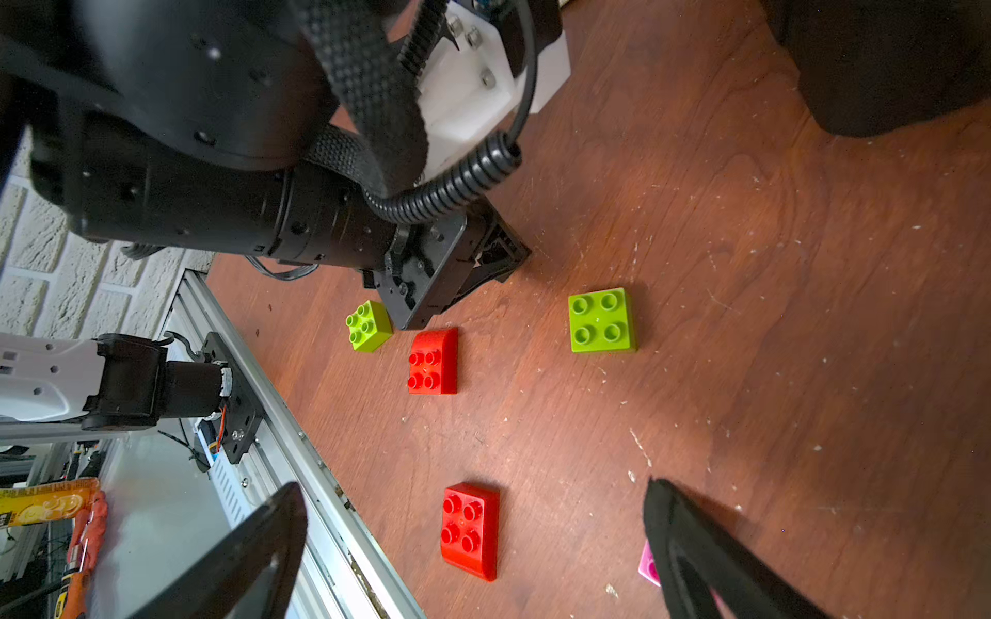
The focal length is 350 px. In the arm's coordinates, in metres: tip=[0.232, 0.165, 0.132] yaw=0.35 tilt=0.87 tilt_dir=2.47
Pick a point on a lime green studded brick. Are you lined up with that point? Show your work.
Lime green studded brick: pixel (600, 323)
Spot straight below the gripper: (597, 449)
Offset right in the picture ≈ 0.011 m
Offset up in the picture ≈ 0.063 m
Picture right, in the arm's axes = (cos(yaw), sin(yaw)) = (cos(0.35), sin(0.35)) = (0.939, 0.343)
Picture up, in the arm's axes = (-sin(yaw), cos(yaw)) = (-0.343, 0.939)
Move = offset right * picture right + offset up * picture up = 0.011 * (0.939, 0.343) + 0.063 * (-0.343, 0.939) = (-0.011, 0.063) m
Target = tip + move = (0.232, 0.165) + (-0.011, 0.063) = (0.221, 0.228) m
Distance to move = sqrt((-0.011)^2 + 0.063^2) = 0.064 m
Lined up (within 0.02 m)? 0.064 >= 0.02, so no
